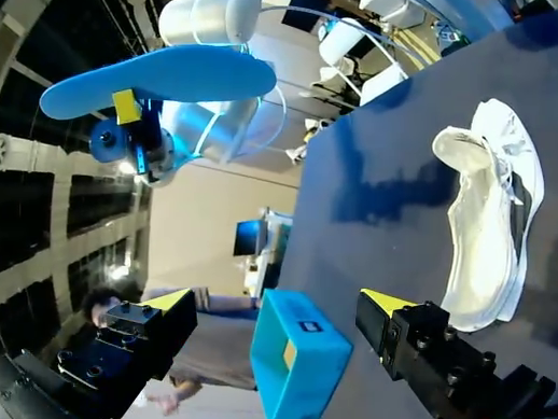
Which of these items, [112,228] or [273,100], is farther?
[112,228]

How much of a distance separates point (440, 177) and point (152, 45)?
5.942 metres

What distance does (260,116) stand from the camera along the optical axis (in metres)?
2.133

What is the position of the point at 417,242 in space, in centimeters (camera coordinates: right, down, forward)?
(24.7, 6.0, 35.0)

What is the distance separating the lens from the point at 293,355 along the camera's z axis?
27.41 inches

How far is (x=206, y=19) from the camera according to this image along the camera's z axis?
28.0cm

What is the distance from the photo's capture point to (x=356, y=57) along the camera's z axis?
7.181ft

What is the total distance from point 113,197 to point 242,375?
5256mm

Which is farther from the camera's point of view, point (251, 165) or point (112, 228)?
point (112, 228)

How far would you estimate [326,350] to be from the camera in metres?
0.416

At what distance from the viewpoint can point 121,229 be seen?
4.733 metres

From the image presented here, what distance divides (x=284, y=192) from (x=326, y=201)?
1692 millimetres

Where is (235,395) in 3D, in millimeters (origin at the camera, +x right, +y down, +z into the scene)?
(-401, 1729, 1560)

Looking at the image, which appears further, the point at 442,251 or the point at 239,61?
the point at 442,251

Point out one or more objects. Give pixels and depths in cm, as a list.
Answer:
- insole (156,83): 16.7 cm

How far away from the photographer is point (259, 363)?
69.9cm

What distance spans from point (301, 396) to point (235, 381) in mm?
665

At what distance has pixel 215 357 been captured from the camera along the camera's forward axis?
33.70 inches
